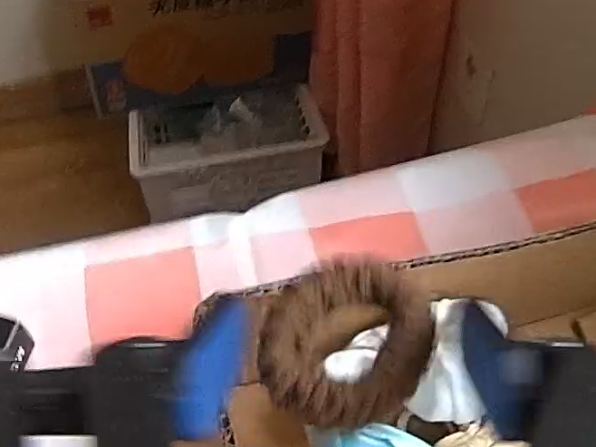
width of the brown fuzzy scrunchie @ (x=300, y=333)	1.4 inches
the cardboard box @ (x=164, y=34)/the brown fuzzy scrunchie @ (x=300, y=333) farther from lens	The cardboard box
